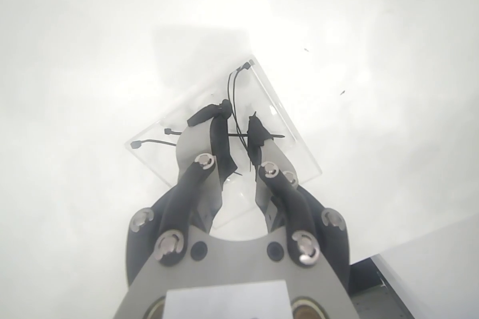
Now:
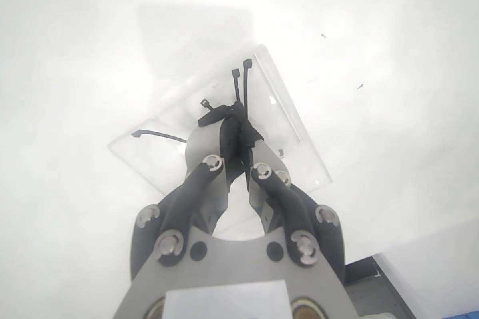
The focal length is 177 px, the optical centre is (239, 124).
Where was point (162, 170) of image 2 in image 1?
[167, 169]
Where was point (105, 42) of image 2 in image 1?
[121, 56]
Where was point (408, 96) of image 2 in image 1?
[388, 99]
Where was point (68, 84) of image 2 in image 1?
[88, 92]
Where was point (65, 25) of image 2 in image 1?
[89, 42]
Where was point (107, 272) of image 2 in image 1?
[112, 272]
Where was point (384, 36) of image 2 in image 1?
[361, 48]
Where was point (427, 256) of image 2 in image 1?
[431, 263]
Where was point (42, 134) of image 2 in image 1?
[62, 136]
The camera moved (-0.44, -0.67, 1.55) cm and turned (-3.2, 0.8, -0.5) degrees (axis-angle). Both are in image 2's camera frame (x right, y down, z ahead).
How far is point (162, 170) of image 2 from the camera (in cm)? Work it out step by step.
In image 1: (167, 169)
Lens distortion: small
Without the rotation = (167, 169) rotated by (3.2, -0.8, 0.5) degrees = (165, 158)
Disparity in y = 158 - 170 = -12 px
Pixels from centre = 158 - 124 = 34 px
Depth = (focal length · move down - pixels from centre · move ahead) / disparity = (177 · (-0.67) - 34 · 1.55) / (-12) = (-118.59 - 52.7) / (-12) = -171.29 / (-12) = 14.3 cm
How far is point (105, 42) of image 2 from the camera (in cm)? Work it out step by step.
In image 1: (121, 56)
Lens distortion: small
Without the rotation = (121, 56) rotated by (3.2, -0.8, 0.5) degrees = (115, 43)
Disparity in x = 115 - 105 = 10 px
Pixels from centre = 115 - 239 = -124 px
Depth = (focal length · move right - pixels from centre · move ahead) / disparity = (177 · (-0.44) - (-124) · 1.55) / 10 = (-77.88 - (-192.2)) / 10 = 114.32 / 10 = 11.4 cm
